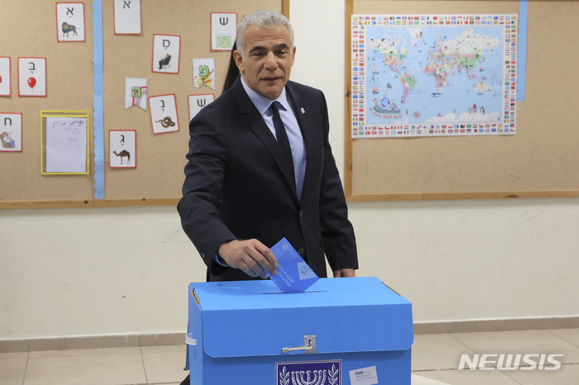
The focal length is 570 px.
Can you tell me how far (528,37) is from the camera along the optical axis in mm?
3246

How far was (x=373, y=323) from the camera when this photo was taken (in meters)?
1.03

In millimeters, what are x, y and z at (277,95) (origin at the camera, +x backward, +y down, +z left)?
(-1447, -247, 30)

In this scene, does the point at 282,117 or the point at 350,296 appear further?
the point at 282,117

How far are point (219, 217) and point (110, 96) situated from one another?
189 centimetres

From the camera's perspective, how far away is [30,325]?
308cm

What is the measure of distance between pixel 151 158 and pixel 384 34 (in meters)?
1.44

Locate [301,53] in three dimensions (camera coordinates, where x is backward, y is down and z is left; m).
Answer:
(-3.11, -0.76, -0.07)

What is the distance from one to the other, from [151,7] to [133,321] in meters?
1.70

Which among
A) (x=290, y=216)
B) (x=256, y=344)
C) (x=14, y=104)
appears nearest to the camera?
(x=256, y=344)

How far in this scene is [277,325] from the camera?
0.99 metres

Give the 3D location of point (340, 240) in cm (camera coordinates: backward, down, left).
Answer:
(-162, 14, -15)

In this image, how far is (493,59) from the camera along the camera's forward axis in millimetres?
3238

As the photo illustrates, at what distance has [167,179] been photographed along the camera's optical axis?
308 centimetres

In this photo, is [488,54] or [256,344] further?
[488,54]

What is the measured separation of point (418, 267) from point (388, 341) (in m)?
2.39

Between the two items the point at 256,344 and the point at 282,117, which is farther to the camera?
the point at 282,117

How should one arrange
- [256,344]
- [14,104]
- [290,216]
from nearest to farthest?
[256,344]
[290,216]
[14,104]

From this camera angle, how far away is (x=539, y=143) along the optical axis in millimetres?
3316

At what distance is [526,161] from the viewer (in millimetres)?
3326

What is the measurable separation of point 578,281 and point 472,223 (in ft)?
2.59

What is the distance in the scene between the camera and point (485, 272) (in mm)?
3402

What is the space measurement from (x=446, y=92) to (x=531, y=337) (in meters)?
1.51
